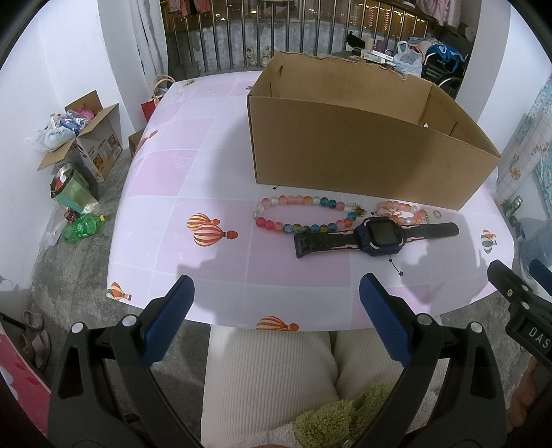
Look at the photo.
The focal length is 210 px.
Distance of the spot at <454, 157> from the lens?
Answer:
The camera is separated from the spot at <454, 157> by 16.6 centimetres.
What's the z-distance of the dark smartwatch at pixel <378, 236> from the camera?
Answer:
Seen from the camera, the dark smartwatch at pixel <378, 236> lies at a depth of 19.7 centimetres.
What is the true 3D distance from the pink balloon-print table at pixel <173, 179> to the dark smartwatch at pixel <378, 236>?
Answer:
The straight-line distance between the pink balloon-print table at pixel <173, 179> and the dark smartwatch at pixel <378, 236> is 26.5 centimetres.
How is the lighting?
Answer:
The scene is brightly and evenly lit, with soft shadows on the table.
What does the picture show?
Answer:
It shows black gripper fingers in front of a balloon-print table with a cardboard box, a watch and beaded jewellery on it.
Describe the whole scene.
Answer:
A pale pinkish-white table with balloon prints holds a large cardboard box, a dark watch and some beaded jewellery. Black gripper fingers reach in from the bottom, with cream fabric and something fuzzy and green below the table. Around it are a grey floor, a smaller open box at the left, and railings with assorted items at the back.
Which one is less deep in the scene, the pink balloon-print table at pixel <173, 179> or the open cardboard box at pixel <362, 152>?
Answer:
Of the pink balloon-print table at pixel <173, 179> and the open cardboard box at pixel <362, 152>, nearest the camera position is the open cardboard box.
